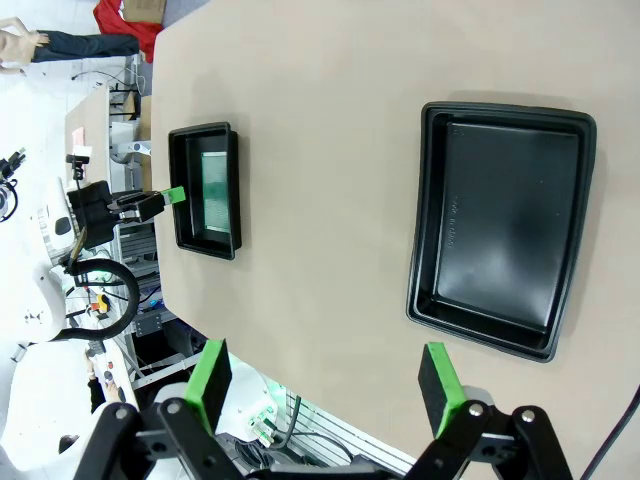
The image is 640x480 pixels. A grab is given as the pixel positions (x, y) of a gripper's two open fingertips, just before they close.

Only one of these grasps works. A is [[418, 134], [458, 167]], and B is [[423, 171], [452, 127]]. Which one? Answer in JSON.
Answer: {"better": "A", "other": "finger_hits_object"}

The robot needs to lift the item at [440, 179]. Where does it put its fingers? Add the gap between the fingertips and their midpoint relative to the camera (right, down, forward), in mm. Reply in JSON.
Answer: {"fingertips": [[538, 253], [602, 262]], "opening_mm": 55, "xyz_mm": [194, 7, 230]}

